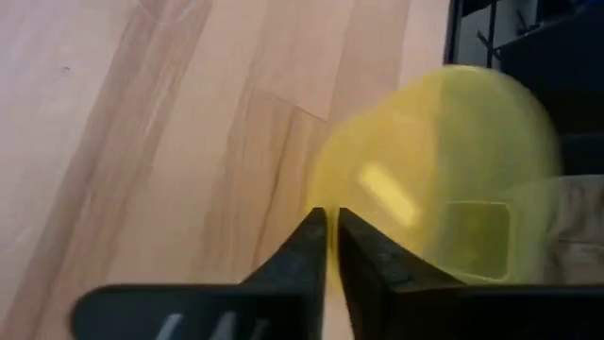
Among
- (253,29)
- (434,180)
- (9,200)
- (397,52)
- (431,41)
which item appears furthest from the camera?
(431,41)

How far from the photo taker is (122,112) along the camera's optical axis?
0.359ft

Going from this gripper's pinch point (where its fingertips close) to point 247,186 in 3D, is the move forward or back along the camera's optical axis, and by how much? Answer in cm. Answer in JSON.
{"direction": "forward", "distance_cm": 2.7}

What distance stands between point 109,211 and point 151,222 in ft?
0.046

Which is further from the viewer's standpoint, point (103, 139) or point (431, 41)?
point (431, 41)

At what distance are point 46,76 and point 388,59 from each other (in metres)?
0.187

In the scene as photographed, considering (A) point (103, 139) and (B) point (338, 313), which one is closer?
(A) point (103, 139)

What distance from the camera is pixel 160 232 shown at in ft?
0.371

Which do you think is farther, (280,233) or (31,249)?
(280,233)

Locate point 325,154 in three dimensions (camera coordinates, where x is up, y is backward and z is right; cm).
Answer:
(1.0, -16.3, 1.1)

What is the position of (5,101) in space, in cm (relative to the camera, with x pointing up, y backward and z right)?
(2.2, -9.1, -9.0)

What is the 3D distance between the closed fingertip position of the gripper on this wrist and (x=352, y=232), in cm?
2.7

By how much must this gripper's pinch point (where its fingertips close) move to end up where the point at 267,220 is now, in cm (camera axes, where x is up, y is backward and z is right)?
(-0.3, -3.1, -2.7)

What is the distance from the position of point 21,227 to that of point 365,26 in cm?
20.1

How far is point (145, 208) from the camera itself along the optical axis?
0.111 m

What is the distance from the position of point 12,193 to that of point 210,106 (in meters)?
0.071

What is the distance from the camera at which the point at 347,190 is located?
0.157 metres

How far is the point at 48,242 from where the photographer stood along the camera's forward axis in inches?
3.69

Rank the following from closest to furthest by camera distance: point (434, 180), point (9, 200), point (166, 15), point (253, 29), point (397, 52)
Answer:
point (9, 200), point (166, 15), point (253, 29), point (434, 180), point (397, 52)

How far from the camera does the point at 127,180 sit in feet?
0.355

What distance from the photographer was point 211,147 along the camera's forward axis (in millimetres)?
128

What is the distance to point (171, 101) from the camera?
12.0cm

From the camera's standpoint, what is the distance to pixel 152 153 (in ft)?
0.374

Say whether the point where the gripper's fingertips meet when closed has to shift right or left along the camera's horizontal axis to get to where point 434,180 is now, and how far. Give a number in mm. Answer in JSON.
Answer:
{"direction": "right", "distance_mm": 65}

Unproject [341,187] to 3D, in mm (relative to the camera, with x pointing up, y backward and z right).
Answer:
(-7, -157, 19)

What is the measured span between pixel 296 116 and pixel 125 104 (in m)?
0.077
